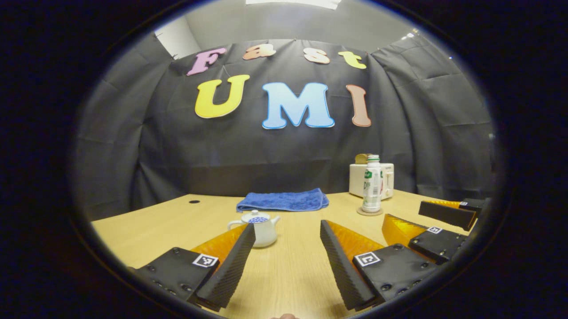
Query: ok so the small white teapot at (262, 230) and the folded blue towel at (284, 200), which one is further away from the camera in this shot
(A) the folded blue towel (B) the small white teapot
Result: A
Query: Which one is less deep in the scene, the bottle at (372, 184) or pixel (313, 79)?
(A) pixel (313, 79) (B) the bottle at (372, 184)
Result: B
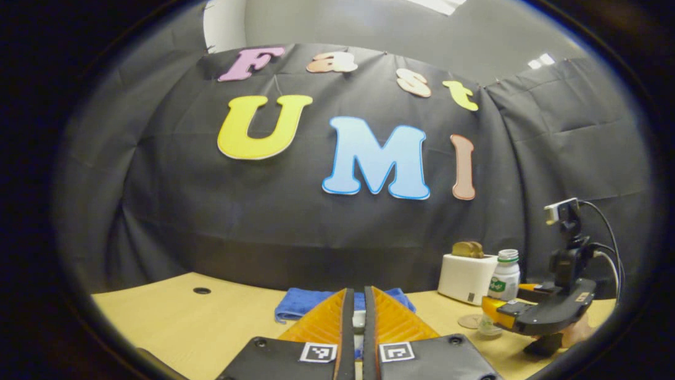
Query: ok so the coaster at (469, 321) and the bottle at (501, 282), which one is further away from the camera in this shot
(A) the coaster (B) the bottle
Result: A
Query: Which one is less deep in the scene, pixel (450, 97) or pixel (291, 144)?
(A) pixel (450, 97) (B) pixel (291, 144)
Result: B
